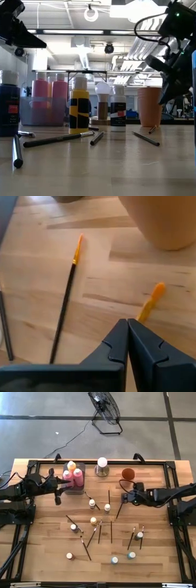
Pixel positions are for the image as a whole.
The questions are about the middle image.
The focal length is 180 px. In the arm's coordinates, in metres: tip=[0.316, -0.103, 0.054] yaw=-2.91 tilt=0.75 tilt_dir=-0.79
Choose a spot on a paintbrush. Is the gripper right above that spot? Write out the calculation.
Paintbrush: at (149, 303)
Where the gripper would land: (156, 331)
Gap right in the picture: about -0.005 m
Gap up in the picture: about 0.028 m
Picture right, in the arm's axes = (cos(yaw), sin(yaw)) = (cos(-2.91), sin(-2.91)) = (-0.973, -0.230)
Picture up, in the arm's axes = (-sin(yaw), cos(yaw)) = (0.230, -0.973)
Move = gap right * picture right + gap up * picture up = -0.005 * (-0.973, -0.230) + 0.028 * (0.230, -0.973) = (0.011, -0.026) m
New position = tip + move = (0.316, -0.103) + (0.011, -0.026) = (0.327, -0.129) m
Length of the move = sqrt(0.011^2 + (-0.026)^2) = 0.028 m
Lined up (within 0.02 m)? 0.028 >= 0.02, so no
